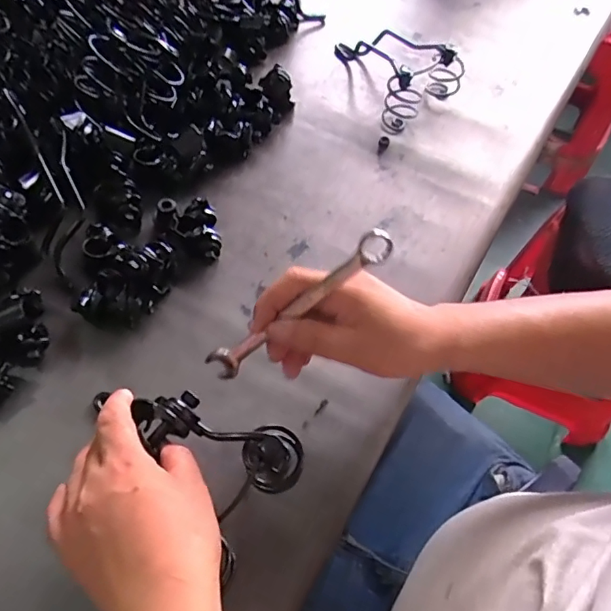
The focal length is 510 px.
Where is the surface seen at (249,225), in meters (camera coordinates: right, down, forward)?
(-0.060, -0.085, 0.548)

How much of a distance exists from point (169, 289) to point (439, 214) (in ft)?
0.98

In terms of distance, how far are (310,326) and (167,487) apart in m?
0.13

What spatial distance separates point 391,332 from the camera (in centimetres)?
34.0

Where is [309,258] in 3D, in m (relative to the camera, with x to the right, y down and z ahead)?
(0.004, -0.050, 0.539)

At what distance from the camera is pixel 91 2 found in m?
0.52

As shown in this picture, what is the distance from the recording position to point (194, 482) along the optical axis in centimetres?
32.1

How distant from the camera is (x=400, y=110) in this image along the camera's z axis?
0.63 meters

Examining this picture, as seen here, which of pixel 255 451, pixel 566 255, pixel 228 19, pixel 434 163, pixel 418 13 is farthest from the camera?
pixel 566 255

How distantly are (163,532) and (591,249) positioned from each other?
0.86 m

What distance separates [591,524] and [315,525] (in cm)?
19.5

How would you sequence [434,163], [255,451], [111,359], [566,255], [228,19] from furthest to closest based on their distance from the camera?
[566,255] → [228,19] → [434,163] → [111,359] → [255,451]

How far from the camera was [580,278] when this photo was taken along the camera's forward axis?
888 mm

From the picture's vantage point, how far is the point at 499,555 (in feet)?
1.16

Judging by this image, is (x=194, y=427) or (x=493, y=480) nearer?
(x=194, y=427)

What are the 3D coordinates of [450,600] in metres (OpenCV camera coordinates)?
(0.102, 0.207, 0.352)

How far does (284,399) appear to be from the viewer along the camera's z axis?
446 millimetres

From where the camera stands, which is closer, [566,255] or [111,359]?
[111,359]

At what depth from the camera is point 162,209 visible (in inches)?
20.27

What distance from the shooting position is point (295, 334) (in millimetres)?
343

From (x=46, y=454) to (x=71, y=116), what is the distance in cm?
34.3

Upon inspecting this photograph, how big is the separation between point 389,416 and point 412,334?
125 mm

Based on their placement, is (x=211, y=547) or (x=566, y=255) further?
(x=566, y=255)
